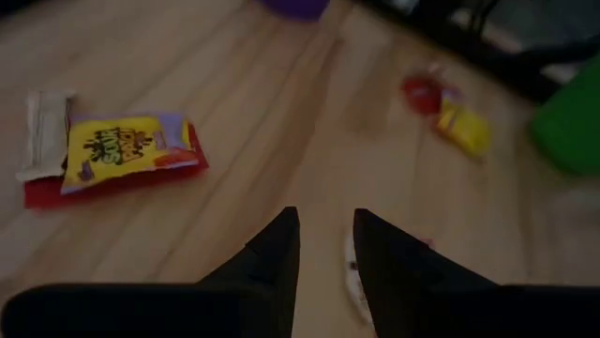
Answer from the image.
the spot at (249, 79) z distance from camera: 30.8 centimetres
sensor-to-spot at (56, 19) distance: 26.8 centimetres
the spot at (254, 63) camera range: 32.3 centimetres
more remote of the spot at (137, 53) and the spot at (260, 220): the spot at (137, 53)
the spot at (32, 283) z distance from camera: 16.9 centimetres
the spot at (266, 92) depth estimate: 30.6 centimetres
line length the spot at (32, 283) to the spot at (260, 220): 13.8 centimetres
